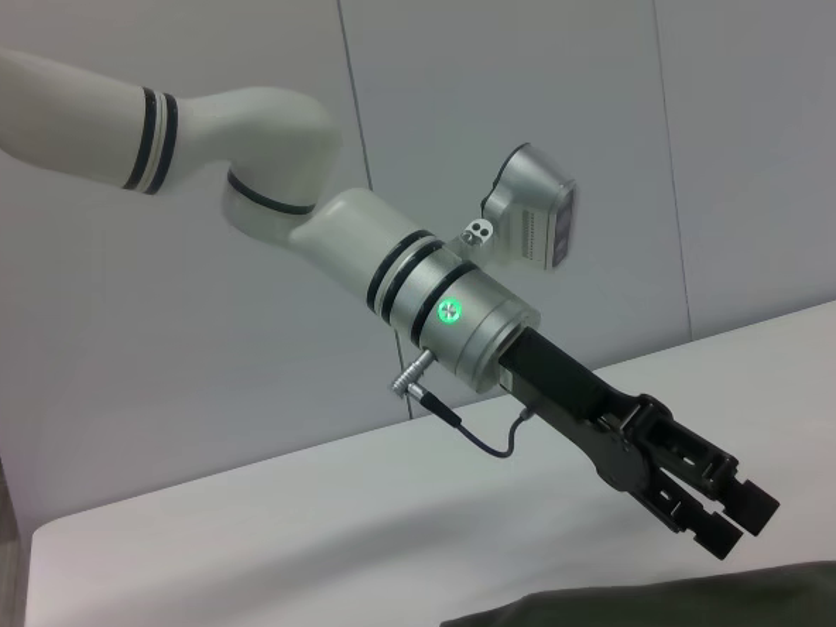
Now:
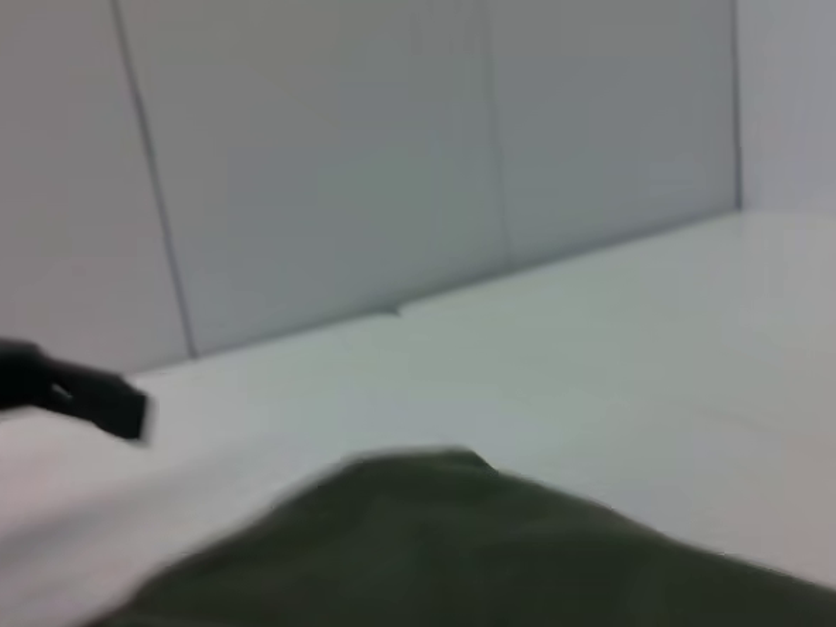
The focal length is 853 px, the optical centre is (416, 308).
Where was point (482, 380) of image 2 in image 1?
hidden
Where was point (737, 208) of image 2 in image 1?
out of view
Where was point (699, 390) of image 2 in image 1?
out of view
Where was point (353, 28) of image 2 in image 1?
[532, 120]
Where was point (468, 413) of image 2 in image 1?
hidden
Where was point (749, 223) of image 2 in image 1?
out of view
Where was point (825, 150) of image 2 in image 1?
out of view
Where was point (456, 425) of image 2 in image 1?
hidden
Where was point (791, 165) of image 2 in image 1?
out of view
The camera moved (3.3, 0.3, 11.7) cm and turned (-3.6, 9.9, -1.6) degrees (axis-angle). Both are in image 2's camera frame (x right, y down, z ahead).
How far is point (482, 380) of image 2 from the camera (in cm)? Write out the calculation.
Same point in image 1: hidden, so can't triangulate
Depth by eye ≈ 69.2 cm
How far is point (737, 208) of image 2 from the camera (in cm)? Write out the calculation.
Same point in image 1: out of view, so can't triangulate
Depth by eye ≈ 117.9 cm
